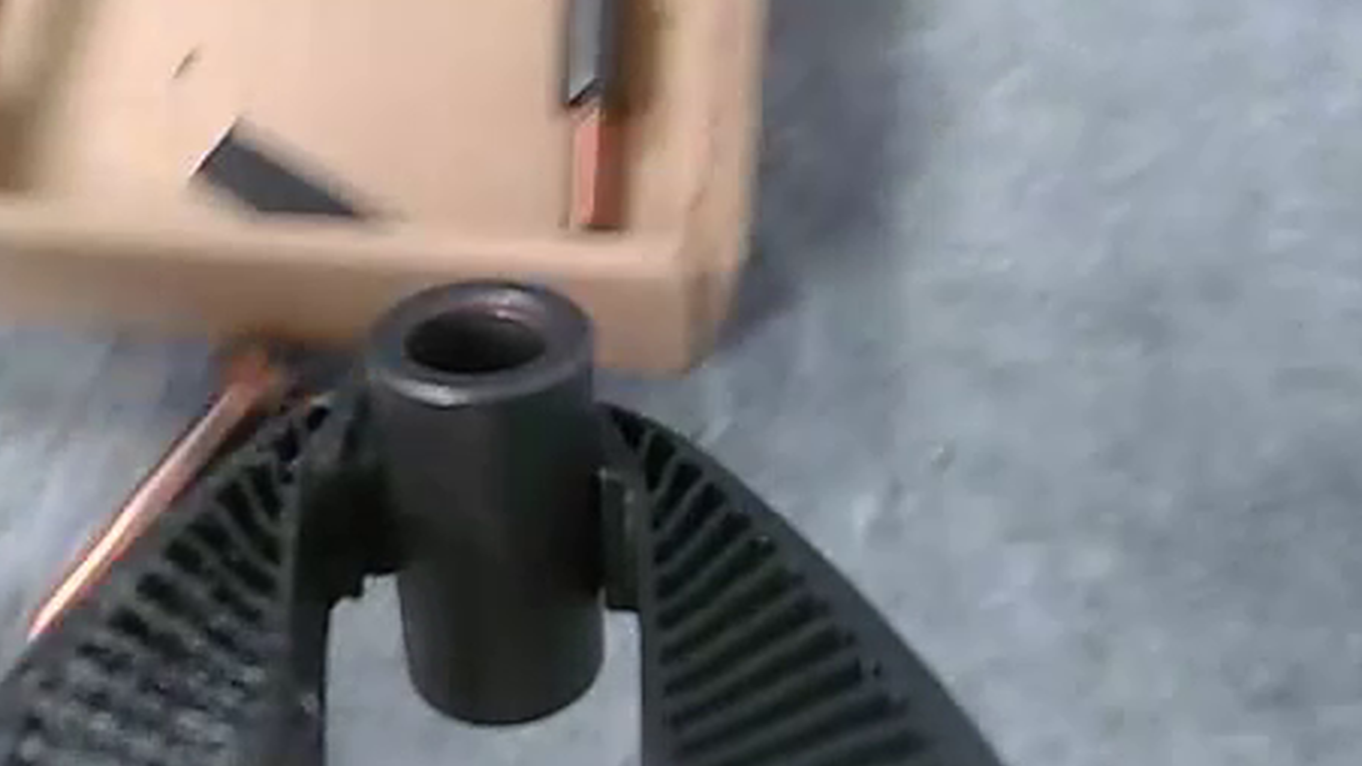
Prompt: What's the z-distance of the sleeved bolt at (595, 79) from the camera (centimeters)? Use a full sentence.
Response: Seen from the camera, the sleeved bolt at (595, 79) lies at a depth of 29.0 cm.

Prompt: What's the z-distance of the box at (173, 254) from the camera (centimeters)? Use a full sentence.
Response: Seen from the camera, the box at (173, 254) lies at a depth of 24.1 cm.

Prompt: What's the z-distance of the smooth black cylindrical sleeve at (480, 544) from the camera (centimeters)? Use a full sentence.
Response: Seen from the camera, the smooth black cylindrical sleeve at (480, 544) lies at a depth of 12.2 cm.

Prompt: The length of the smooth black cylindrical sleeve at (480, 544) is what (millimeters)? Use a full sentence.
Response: Physically, the smooth black cylindrical sleeve at (480, 544) is about 43 mm in length.

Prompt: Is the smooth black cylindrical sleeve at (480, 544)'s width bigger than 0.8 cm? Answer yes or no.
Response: yes

